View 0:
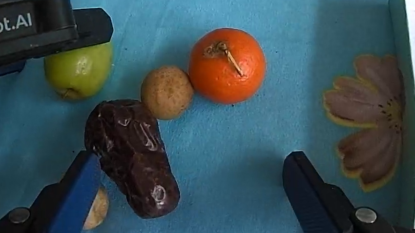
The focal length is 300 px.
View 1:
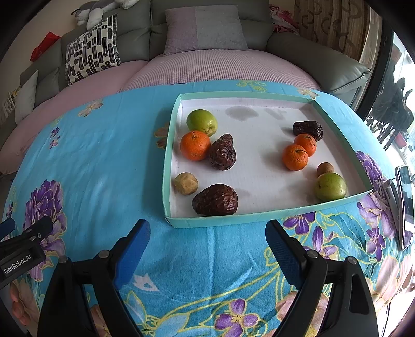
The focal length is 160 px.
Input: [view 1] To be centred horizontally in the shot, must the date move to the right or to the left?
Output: left
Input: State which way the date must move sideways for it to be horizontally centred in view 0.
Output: right
